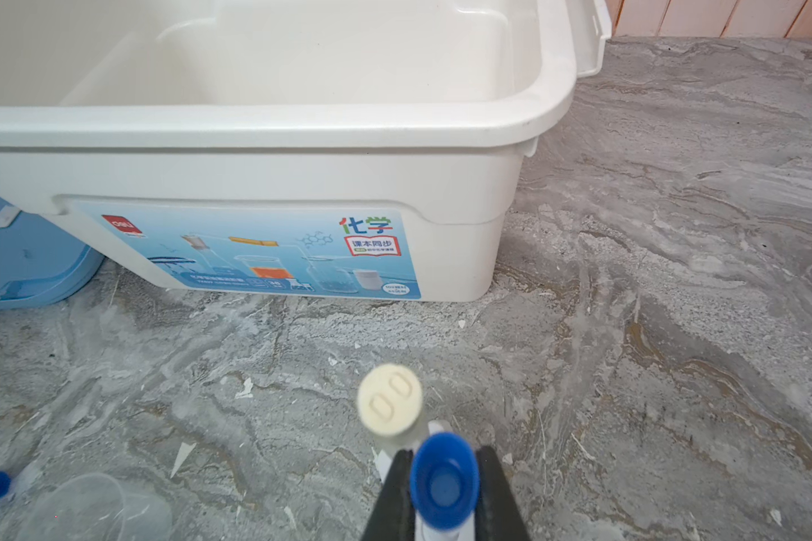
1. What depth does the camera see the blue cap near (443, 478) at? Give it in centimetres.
8.0 centimetres
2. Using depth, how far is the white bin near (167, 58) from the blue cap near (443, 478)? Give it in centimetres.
39.1 centimetres
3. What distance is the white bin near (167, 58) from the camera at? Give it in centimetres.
32.1 centimetres
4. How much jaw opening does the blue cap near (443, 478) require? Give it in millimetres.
14 millimetres
